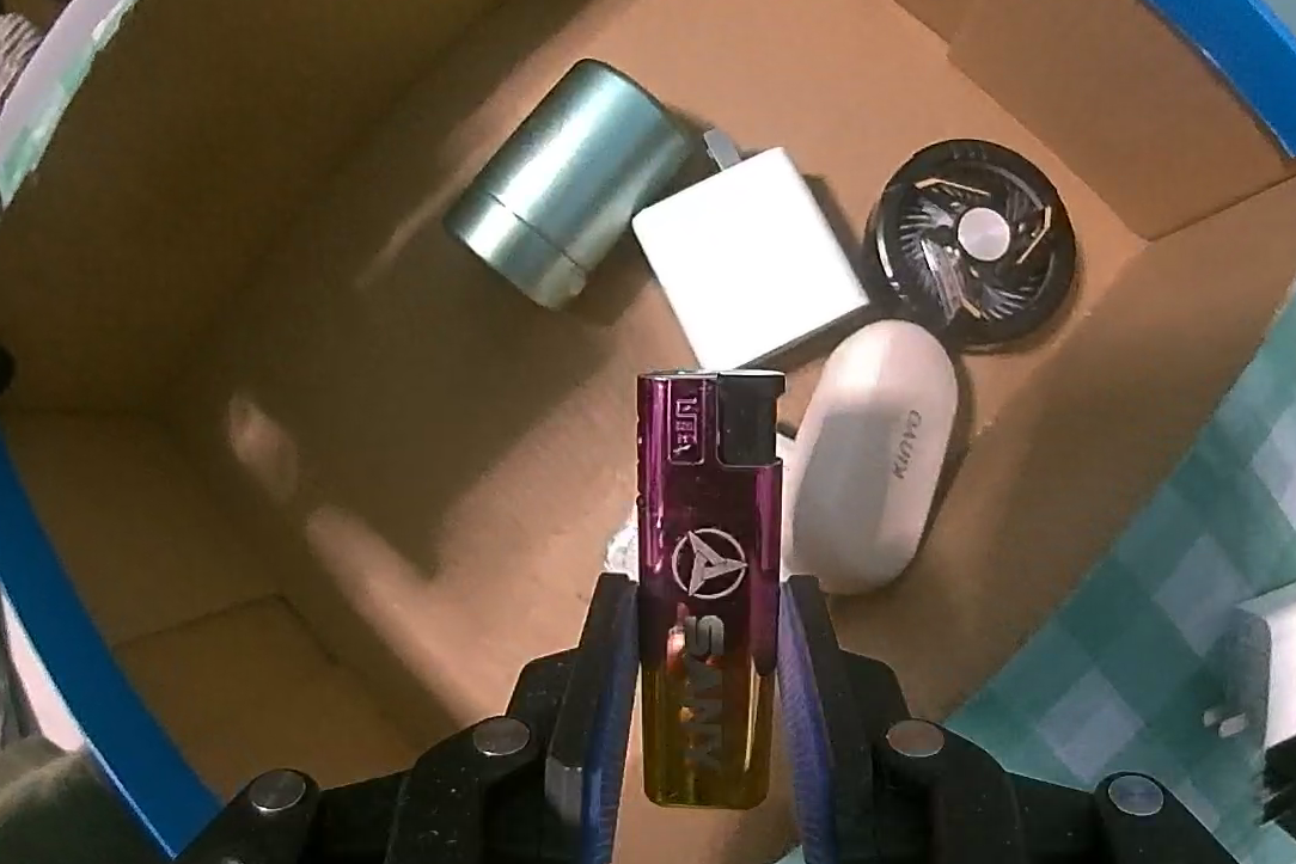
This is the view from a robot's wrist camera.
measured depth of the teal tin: 0.18 meters.
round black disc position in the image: <974, 244>
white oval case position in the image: <873, 465>
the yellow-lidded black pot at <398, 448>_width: Not in this picture.
